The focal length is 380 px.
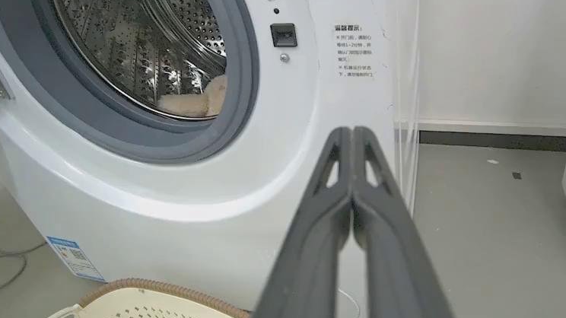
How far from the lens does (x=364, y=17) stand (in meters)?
0.280

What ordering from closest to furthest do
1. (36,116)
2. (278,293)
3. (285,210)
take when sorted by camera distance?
(278,293) < (285,210) < (36,116)

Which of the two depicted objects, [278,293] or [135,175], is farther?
[135,175]

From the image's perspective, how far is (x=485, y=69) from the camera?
2.462ft

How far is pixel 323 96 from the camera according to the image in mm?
340

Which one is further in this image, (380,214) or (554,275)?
(554,275)

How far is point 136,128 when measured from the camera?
1.835ft

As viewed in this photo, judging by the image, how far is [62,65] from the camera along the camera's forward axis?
543mm

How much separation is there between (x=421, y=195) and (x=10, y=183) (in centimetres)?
74.1

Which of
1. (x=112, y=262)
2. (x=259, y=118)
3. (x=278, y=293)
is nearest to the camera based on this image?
(x=278, y=293)

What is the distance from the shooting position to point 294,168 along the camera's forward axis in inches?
16.19

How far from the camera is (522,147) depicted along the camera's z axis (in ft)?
2.747

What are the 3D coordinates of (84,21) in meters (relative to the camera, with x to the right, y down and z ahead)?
(-0.285, -0.201, 0.569)

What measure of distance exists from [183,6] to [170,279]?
0.472 m

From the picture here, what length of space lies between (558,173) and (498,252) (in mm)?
281

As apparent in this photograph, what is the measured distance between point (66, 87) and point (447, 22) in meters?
0.684

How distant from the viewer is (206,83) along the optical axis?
27.99 inches

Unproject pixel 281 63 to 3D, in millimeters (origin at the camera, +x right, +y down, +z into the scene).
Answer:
(-2, -93, 358)

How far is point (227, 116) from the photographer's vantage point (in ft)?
1.376

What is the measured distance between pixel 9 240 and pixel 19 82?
1.992 feet

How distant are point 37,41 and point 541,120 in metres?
0.944

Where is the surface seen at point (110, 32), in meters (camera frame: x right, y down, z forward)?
(-0.266, -0.199, 0.609)

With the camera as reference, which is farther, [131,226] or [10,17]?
[131,226]
